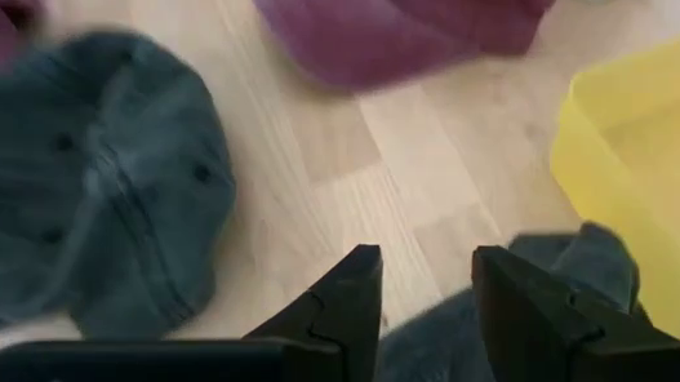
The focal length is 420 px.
Operator: What left/right and up/down correction puts the grey fabric at (434, 378) dead ahead of the jaws? In inches, please. No need to be exact.
Robot: right 0, down 4
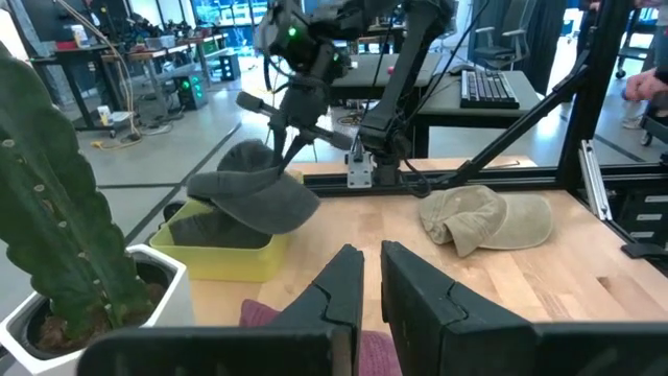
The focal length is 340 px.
Operator: What left/right and up/down correction puts the shallow yellow plastic bin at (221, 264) dead ahead of the jaws? In inches, please. No need to be exact.
Robot: left 7, down 8
